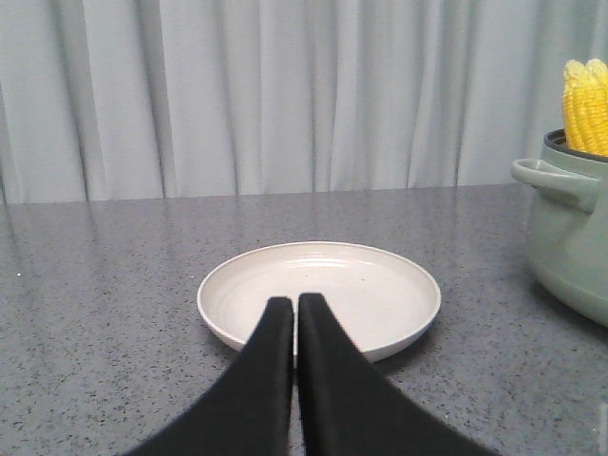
Query: Depth check: is pixel 545,401 in front of pixel 527,111 from the camera's point of view?
A. No
B. Yes
Result: B.
